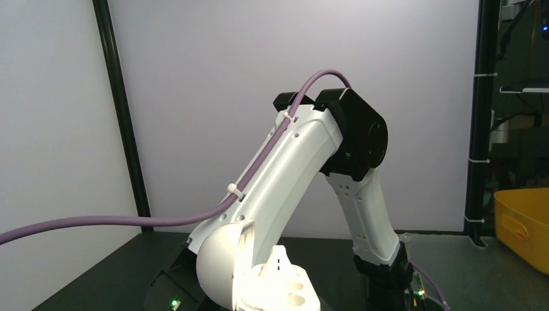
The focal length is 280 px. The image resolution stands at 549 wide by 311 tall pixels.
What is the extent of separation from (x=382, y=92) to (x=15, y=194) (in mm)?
901

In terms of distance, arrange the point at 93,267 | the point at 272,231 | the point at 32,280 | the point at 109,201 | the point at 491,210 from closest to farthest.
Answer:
1. the point at 272,231
2. the point at 32,280
3. the point at 491,210
4. the point at 93,267
5. the point at 109,201

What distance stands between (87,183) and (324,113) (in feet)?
2.586

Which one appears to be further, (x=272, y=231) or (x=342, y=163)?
(x=342, y=163)

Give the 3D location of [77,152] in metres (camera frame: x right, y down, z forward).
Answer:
(-0.546, -0.014, 0.763)

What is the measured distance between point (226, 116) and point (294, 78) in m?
0.232

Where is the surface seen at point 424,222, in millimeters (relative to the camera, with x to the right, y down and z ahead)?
(415, 182, 788)

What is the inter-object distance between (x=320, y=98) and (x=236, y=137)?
0.596 m

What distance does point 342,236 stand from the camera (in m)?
0.851

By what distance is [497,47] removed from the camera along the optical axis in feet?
2.037

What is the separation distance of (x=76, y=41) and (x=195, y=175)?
0.497 metres

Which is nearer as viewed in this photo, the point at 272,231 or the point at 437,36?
the point at 272,231

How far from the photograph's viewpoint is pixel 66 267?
72.7 centimetres

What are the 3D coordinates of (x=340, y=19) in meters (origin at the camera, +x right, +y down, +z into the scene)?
(0.163, -0.351, 0.713)

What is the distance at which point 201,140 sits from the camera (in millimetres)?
883

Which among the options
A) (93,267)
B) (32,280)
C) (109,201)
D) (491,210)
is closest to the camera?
(32,280)

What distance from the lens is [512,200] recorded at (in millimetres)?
704

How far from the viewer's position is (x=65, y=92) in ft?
2.397

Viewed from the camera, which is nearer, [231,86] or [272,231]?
[272,231]

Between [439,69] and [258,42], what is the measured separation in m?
0.470

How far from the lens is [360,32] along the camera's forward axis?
71.1 cm

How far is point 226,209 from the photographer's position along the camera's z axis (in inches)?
9.47

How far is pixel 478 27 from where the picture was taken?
0.640 m
